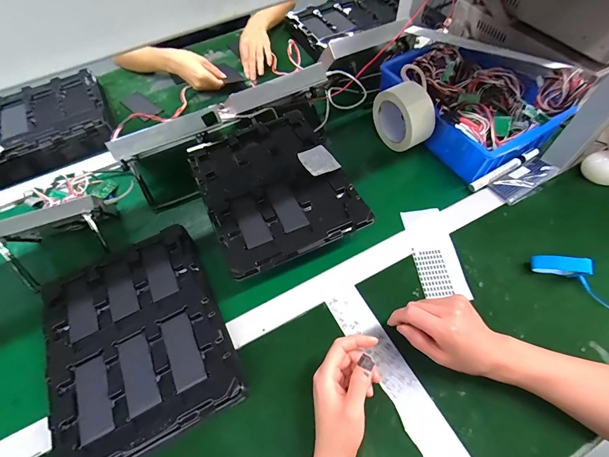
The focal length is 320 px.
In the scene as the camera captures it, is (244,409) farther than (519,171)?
No

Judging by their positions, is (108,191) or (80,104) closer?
(108,191)

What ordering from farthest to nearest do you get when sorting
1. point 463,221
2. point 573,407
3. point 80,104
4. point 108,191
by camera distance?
point 80,104, point 108,191, point 463,221, point 573,407

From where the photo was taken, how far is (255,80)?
29.46 inches

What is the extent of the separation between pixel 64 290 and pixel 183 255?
17.4cm

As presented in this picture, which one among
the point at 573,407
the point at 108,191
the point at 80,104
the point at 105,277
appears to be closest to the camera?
the point at 573,407

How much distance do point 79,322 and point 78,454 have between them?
0.16 metres

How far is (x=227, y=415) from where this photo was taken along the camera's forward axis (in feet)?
1.32

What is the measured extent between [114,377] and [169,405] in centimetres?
8.4

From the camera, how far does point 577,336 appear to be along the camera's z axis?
1.413 feet

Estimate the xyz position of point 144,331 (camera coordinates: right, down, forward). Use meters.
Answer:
(-0.213, 0.136, 0.428)

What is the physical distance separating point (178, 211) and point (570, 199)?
2.189 ft

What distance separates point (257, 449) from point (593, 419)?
0.38 meters

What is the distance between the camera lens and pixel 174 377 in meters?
0.40

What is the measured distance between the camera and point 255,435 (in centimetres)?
39.6

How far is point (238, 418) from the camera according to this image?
0.40 m

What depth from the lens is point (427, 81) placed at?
594 millimetres

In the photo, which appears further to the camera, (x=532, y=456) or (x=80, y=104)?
(x=80, y=104)

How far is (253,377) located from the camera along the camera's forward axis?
0.43 m

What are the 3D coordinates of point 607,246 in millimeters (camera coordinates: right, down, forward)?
(464, 27, 494)

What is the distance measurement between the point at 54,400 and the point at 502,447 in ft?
1.77

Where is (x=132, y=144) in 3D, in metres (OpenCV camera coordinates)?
(-0.288, -0.140, 0.540)

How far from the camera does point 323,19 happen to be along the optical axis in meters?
0.82
